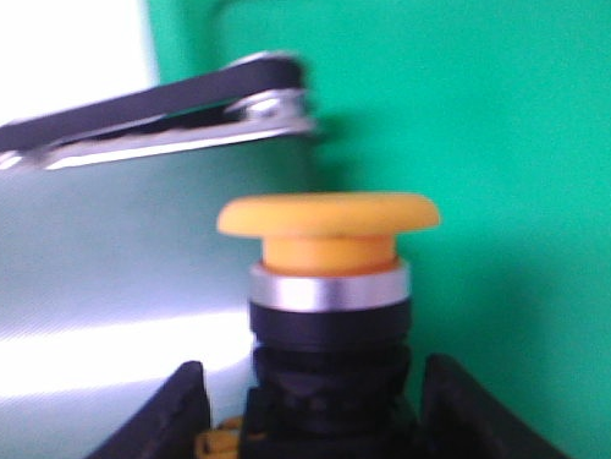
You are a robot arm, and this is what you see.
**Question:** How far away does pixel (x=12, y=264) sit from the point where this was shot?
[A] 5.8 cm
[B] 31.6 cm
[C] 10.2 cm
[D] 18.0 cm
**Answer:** D

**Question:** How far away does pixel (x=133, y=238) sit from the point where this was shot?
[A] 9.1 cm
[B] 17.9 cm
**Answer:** B

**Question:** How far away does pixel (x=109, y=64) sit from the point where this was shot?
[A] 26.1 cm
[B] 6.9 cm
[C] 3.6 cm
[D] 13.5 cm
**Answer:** A

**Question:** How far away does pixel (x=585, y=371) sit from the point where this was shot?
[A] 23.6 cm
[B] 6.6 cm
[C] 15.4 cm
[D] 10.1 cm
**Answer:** A

